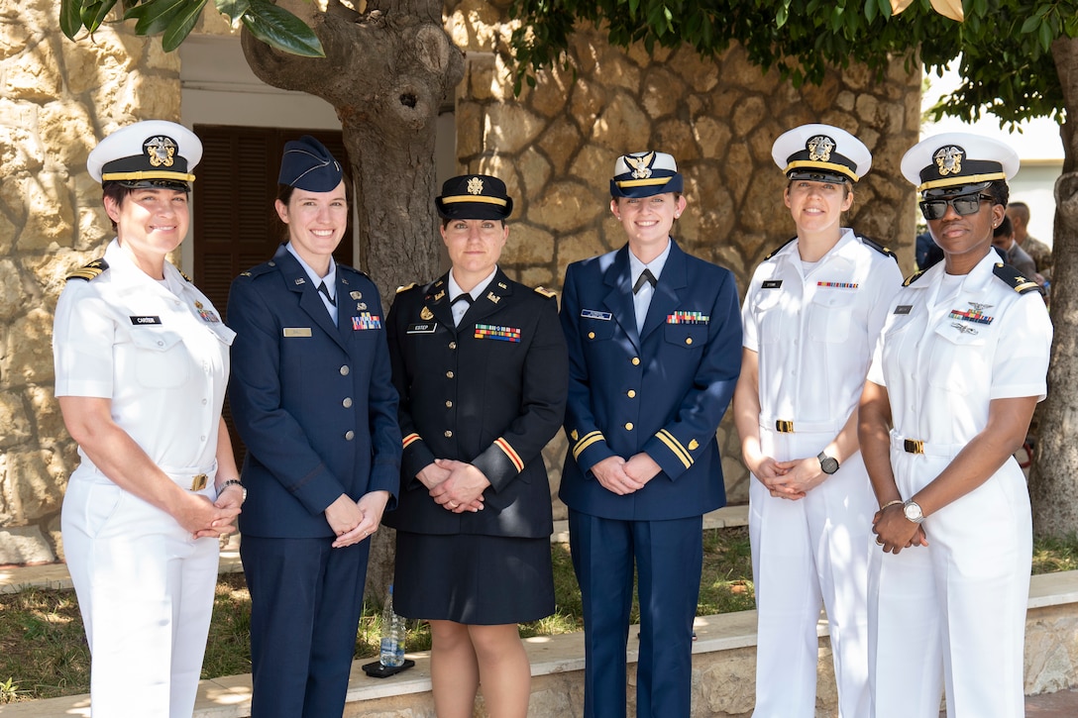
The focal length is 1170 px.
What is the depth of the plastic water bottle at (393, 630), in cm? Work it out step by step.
Edges: (393, 584), (388, 667)
Real span: about 26.2 cm
Apparent span = sqrt((393 - 388)^2 + (667 - 584)^2) = 83 px
Depth = focal length * real span / apparent span = 1170 * 26.2 / 83 = 369.3 cm
